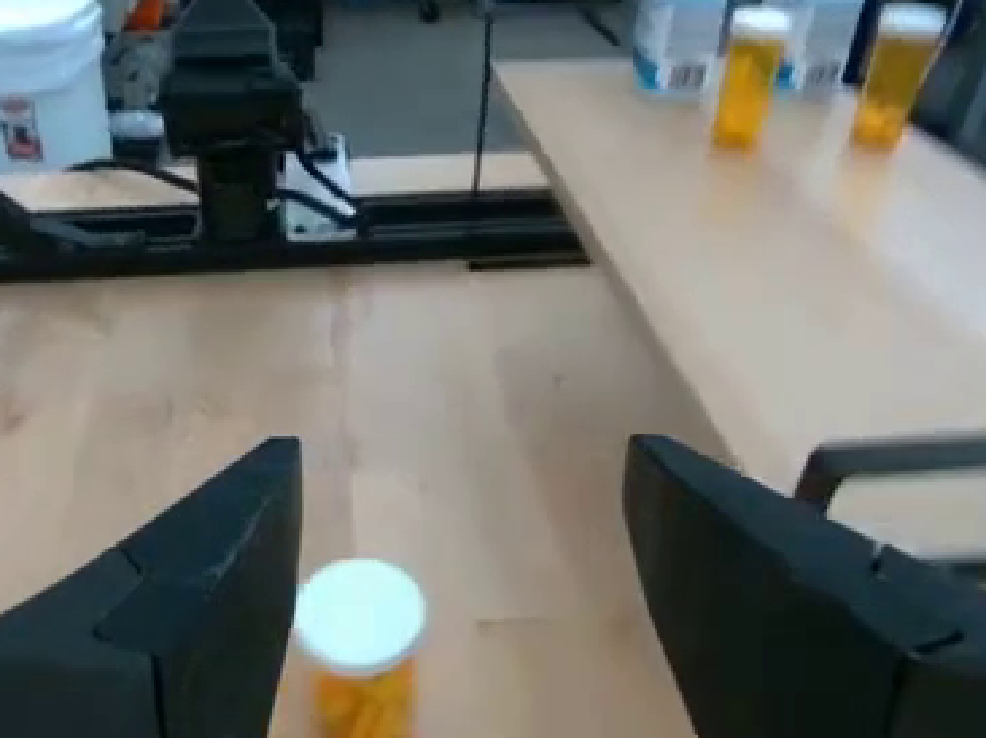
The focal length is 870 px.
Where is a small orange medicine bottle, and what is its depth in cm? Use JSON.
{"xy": [359, 620], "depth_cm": 29.3}
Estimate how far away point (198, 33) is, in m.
0.555
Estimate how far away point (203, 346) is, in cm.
54.2
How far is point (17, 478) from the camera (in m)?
0.445
